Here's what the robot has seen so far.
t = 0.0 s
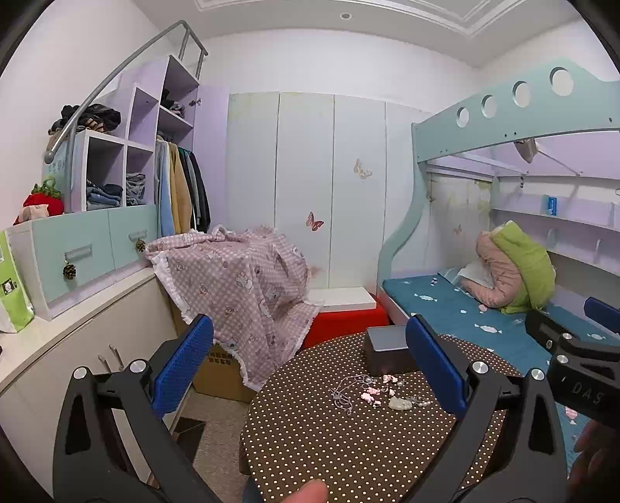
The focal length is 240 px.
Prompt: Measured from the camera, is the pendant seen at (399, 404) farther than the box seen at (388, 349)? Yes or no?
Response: no

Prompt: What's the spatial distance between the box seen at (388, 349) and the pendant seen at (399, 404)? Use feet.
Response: about 0.4 ft

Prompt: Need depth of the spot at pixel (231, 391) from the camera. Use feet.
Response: about 3.5 ft

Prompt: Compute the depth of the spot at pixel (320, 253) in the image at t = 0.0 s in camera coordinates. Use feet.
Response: about 5.6 ft

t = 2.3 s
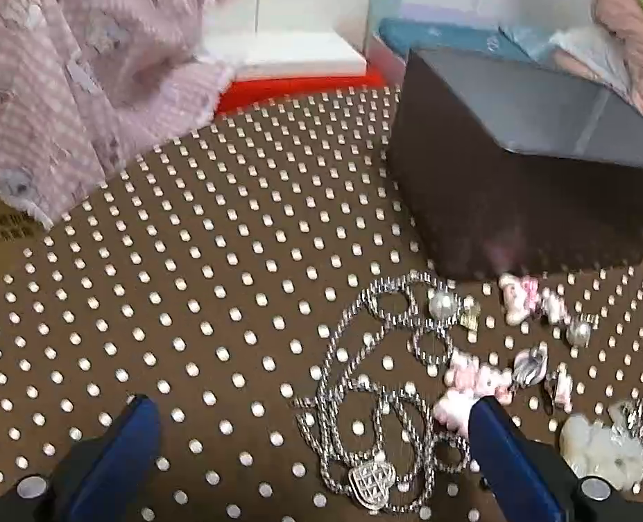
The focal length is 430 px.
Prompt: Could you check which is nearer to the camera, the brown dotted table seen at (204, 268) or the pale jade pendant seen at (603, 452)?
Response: the pale jade pendant

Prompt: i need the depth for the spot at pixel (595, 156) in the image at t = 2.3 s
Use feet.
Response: about 0.4 ft

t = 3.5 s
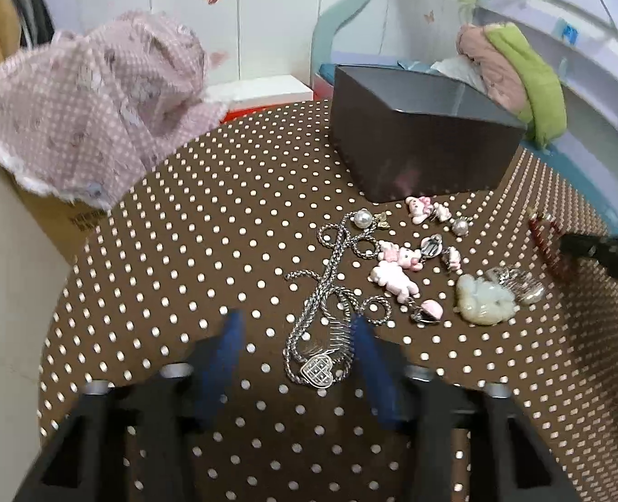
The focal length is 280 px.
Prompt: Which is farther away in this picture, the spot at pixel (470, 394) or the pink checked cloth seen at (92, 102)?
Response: the pink checked cloth seen at (92, 102)

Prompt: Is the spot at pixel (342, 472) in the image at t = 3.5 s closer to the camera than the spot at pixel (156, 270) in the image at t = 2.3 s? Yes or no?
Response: yes

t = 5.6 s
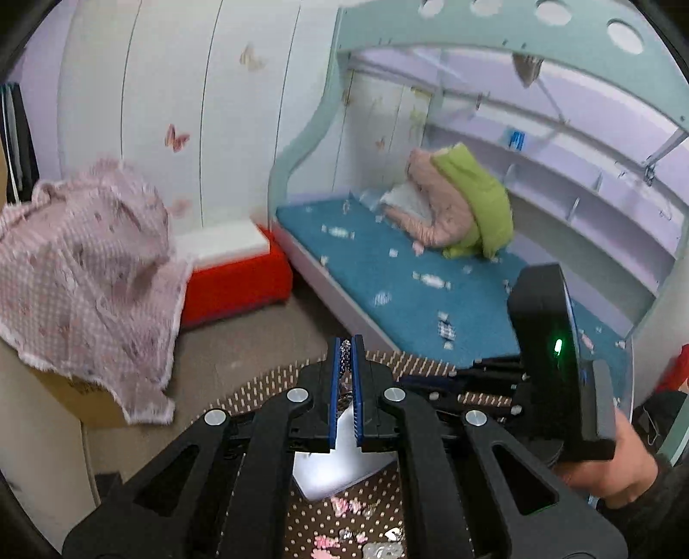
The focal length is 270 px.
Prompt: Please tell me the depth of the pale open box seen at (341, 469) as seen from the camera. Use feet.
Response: about 0.6 ft

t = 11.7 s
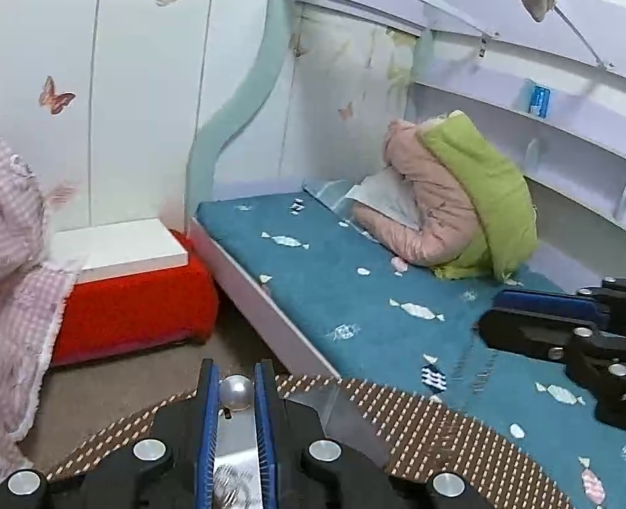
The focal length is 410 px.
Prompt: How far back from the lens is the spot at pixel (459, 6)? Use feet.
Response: about 5.3 ft

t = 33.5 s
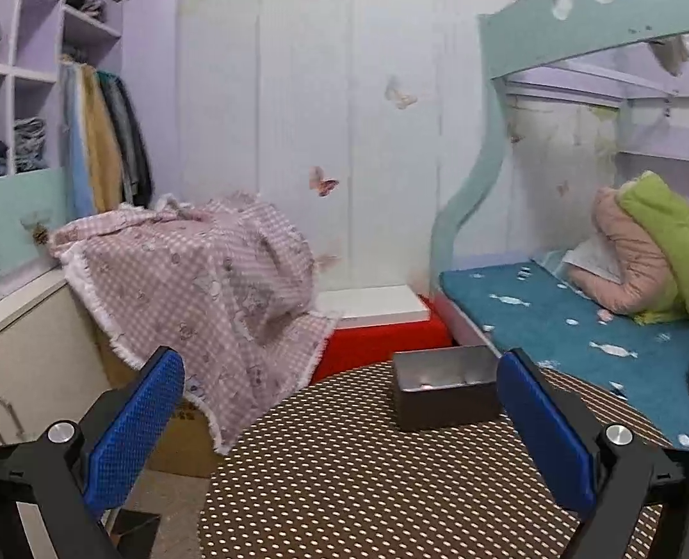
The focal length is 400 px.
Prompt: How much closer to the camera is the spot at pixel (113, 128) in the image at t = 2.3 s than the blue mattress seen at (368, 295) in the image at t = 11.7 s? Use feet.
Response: 1.8 ft

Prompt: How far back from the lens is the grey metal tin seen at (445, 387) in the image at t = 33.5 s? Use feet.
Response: about 1.5 ft

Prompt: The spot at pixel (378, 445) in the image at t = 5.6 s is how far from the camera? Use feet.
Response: about 0.2 ft

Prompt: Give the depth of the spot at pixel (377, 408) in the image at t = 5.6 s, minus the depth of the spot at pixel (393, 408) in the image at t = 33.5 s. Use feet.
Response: -1.5 ft

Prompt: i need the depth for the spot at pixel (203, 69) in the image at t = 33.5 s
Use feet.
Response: about 4.6 ft

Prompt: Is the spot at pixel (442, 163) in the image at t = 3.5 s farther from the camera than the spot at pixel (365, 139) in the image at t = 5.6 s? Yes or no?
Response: no

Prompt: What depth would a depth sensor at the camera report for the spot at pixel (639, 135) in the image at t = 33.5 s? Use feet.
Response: about 5.1 ft

